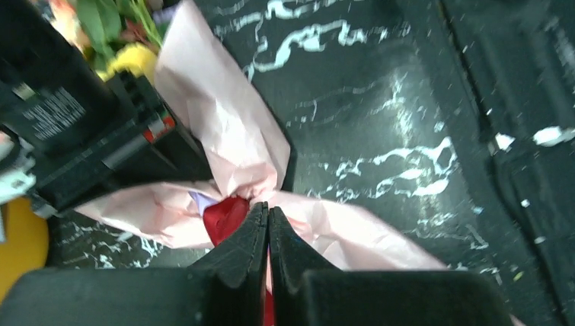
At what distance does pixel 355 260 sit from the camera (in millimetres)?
205

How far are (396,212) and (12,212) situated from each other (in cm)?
32.9

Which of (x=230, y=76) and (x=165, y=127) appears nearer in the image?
(x=165, y=127)

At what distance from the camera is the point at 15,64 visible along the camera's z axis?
0.484ft

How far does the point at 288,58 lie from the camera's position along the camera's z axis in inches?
11.61

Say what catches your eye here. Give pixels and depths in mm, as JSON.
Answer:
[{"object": "dark red ribbon", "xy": [224, 217], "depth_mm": 226}]

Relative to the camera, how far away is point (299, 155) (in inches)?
10.95

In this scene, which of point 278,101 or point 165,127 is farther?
point 278,101

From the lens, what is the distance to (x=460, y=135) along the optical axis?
259 mm

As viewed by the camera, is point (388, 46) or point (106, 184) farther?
point (388, 46)

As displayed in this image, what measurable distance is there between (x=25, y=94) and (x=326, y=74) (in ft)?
0.695

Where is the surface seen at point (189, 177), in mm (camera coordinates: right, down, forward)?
(-73, 10, 240)

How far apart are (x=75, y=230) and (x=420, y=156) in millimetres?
322

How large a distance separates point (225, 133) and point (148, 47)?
0.384 feet

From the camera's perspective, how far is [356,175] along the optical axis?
267 millimetres

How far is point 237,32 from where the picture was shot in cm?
31.0

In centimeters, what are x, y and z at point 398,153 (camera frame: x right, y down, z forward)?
(8.7, -0.7, 26.3)

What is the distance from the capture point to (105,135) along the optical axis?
0.185 metres
